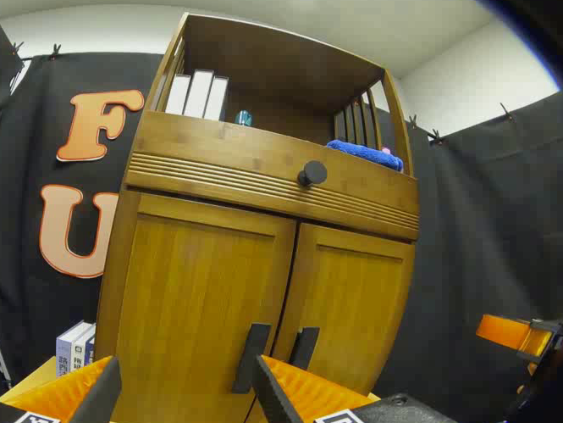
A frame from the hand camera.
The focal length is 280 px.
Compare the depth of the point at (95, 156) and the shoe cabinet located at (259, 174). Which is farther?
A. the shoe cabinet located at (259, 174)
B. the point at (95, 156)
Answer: B. the point at (95, 156)
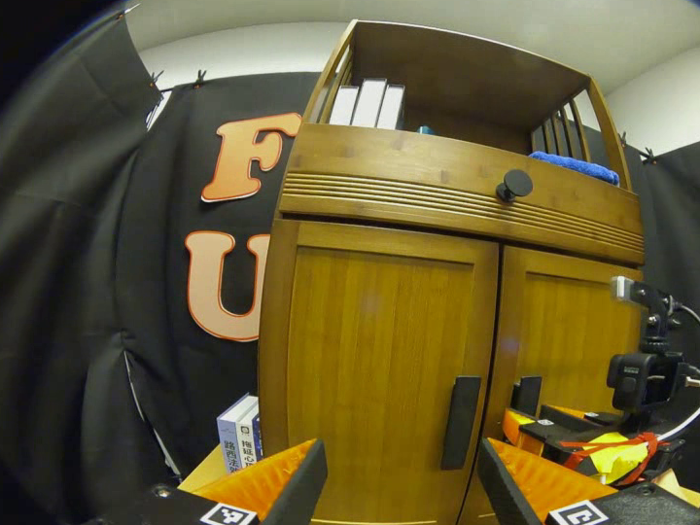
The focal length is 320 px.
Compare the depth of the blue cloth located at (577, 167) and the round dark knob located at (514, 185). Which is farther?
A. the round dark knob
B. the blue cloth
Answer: B. the blue cloth
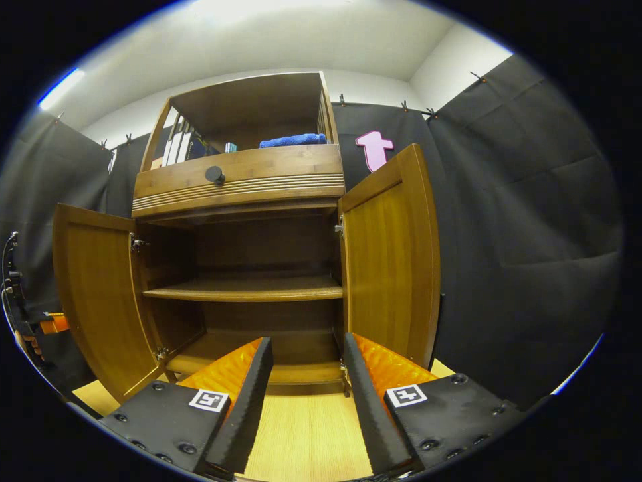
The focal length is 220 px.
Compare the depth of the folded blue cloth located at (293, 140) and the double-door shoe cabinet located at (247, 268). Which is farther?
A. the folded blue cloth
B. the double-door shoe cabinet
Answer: B. the double-door shoe cabinet
